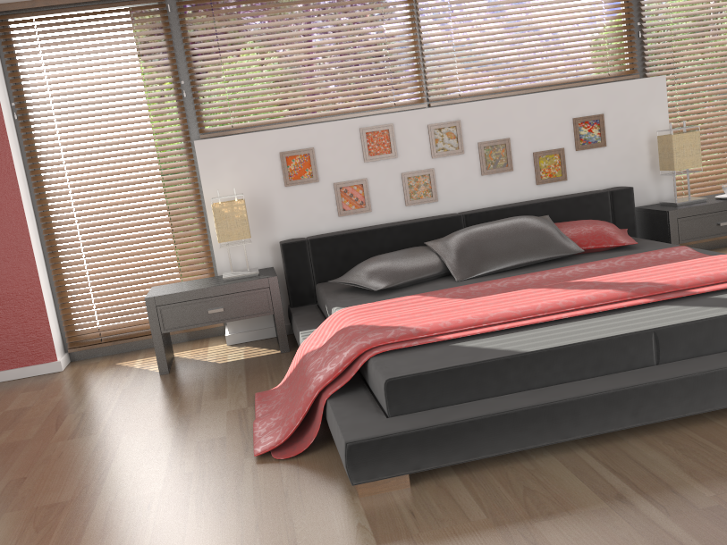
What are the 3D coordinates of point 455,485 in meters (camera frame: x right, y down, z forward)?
(0.28, 0.64, 2.37)

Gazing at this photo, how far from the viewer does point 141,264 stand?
4.83 m

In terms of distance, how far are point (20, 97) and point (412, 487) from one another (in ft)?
11.4

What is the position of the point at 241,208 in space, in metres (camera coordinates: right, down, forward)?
(-0.66, -0.35, 4.32)

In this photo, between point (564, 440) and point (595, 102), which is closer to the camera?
point (564, 440)

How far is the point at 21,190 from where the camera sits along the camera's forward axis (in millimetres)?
4519

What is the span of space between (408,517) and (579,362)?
2.61 ft

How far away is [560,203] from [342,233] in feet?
4.32

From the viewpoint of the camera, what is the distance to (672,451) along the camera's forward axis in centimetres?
238

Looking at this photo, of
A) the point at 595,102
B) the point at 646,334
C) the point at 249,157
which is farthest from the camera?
the point at 595,102

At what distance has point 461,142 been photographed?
15.6 ft

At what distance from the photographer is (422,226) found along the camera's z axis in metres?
4.60

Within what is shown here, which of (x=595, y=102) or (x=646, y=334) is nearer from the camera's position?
(x=646, y=334)

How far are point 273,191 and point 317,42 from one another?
976 mm

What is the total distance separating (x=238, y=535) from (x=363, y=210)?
2728 millimetres

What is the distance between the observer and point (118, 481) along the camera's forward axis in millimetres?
2805

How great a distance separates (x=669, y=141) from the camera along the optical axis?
185 inches

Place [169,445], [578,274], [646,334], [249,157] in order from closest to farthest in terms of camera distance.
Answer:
[646,334] → [169,445] → [578,274] → [249,157]

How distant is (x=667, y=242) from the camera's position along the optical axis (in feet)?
15.2

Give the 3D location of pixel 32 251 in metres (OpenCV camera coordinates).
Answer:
(-1.89, -0.12, 4.55)

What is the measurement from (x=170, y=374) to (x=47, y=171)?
1.47 meters

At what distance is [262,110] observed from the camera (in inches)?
190

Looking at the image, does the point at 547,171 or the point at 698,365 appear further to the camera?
the point at 547,171
